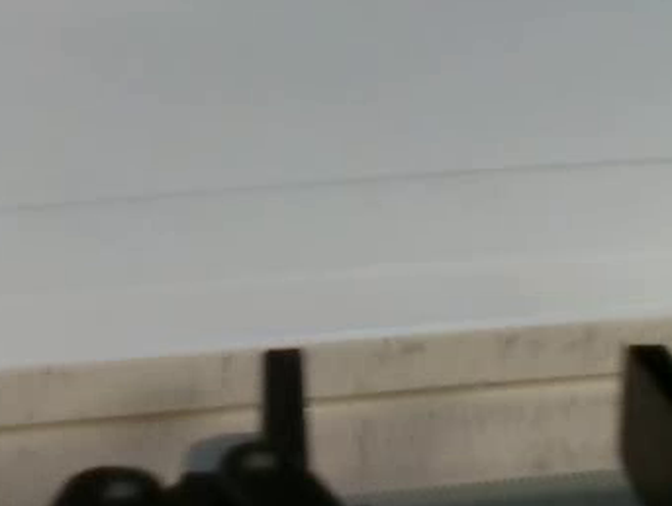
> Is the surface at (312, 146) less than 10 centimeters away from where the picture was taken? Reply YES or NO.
NO
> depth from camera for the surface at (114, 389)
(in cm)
23.4 centimeters.
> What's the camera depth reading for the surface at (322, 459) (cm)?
The surface at (322, 459) sits about 25.7 centimeters away.
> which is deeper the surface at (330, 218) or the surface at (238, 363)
the surface at (330, 218)
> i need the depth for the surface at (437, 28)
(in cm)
The camera is 35.5 centimeters from the surface at (437, 28).
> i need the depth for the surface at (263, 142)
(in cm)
About 29.8 centimeters from the camera.
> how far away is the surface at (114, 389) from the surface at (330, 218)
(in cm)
I'd say 6.7 centimeters.
